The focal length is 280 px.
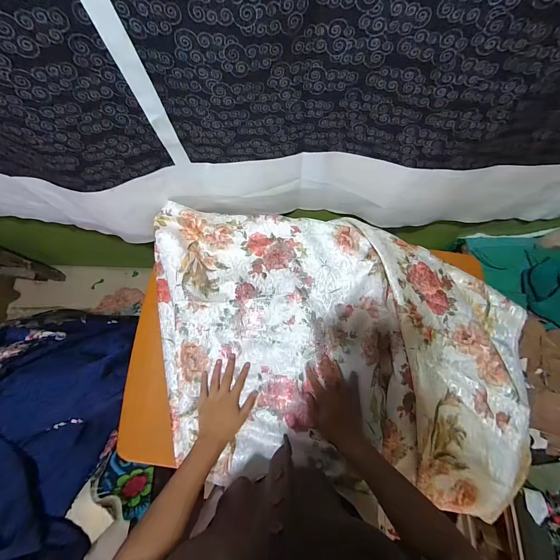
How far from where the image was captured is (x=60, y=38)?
0.308m

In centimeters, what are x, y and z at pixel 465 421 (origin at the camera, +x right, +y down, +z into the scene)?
(34.1, 26.0, 52.0)

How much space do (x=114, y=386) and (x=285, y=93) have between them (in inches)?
25.98

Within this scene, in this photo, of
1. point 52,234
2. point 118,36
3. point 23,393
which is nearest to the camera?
point 118,36

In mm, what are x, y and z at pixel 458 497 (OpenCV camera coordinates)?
(320, 390, 507)

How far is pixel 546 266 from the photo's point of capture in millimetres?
710

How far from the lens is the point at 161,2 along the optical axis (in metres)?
0.286

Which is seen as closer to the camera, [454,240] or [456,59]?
[456,59]

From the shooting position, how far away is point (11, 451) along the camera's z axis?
515mm

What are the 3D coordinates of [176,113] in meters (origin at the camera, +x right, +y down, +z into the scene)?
(-0.156, -0.250, 0.425)

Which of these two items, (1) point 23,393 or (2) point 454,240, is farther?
(2) point 454,240

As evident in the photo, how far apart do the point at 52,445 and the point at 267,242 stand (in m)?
0.579

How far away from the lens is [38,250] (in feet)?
3.641

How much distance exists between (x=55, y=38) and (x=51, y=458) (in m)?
0.672

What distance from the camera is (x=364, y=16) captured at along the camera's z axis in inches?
12.68

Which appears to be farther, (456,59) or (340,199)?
(340,199)

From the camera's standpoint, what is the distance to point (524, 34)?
0.317m

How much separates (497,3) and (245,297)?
0.533 m

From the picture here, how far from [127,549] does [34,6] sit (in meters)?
0.604

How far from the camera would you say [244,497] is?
324mm

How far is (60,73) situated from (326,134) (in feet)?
1.251

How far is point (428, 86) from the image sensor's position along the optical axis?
1.268 feet

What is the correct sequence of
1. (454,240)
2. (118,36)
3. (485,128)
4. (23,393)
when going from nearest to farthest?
(118,36) → (485,128) → (23,393) → (454,240)
